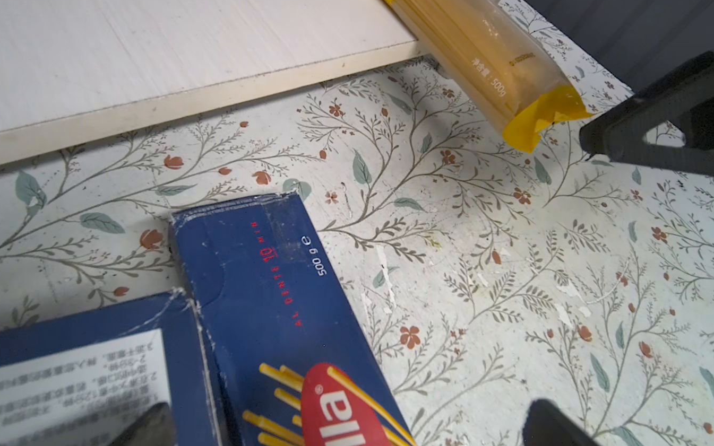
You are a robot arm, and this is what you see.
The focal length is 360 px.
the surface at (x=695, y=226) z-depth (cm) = 40
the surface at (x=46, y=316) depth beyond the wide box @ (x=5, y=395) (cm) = 7
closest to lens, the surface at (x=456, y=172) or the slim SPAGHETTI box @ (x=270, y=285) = slim SPAGHETTI box @ (x=270, y=285)
